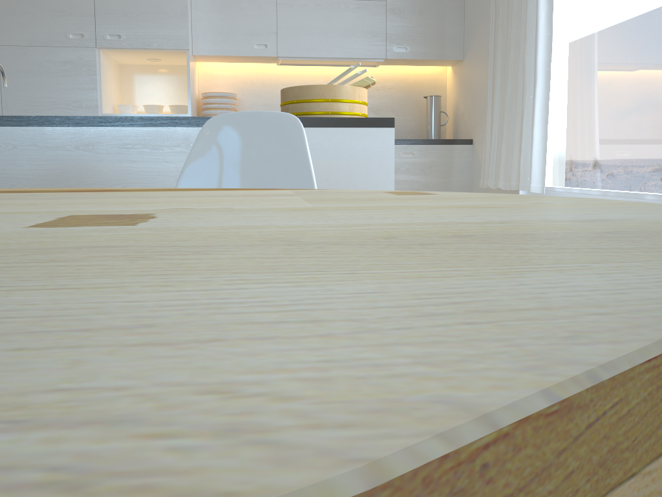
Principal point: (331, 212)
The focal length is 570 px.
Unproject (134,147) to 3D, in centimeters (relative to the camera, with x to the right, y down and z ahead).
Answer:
(-73, -24, 213)

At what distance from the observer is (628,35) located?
8.40 feet

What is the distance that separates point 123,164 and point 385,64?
2805 millimetres

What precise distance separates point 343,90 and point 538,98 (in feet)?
4.24

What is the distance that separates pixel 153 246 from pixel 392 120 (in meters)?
2.05

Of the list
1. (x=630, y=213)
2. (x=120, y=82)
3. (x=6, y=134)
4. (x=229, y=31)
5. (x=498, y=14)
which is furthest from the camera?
(x=120, y=82)

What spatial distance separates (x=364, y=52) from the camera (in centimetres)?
421

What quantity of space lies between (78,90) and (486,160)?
8.92ft

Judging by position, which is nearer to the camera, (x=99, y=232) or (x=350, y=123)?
(x=99, y=232)

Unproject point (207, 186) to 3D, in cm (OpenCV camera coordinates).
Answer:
(-31, -6, 142)

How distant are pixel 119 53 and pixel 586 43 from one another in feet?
9.66

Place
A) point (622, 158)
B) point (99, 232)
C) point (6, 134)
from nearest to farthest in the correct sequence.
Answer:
1. point (99, 232)
2. point (6, 134)
3. point (622, 158)

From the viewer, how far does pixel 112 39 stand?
3.78m

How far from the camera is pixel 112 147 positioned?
6.95 ft

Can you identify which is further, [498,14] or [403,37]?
[403,37]

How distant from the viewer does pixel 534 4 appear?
10.1 ft

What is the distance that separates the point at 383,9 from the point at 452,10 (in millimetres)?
522

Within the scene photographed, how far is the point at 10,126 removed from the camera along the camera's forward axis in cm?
207

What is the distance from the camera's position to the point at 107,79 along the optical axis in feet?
13.1

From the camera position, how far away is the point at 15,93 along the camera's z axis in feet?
12.2

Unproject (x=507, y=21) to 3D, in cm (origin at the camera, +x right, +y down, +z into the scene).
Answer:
(104, -112, 338)

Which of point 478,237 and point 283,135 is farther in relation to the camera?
point 283,135

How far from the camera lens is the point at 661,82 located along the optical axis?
2362 millimetres
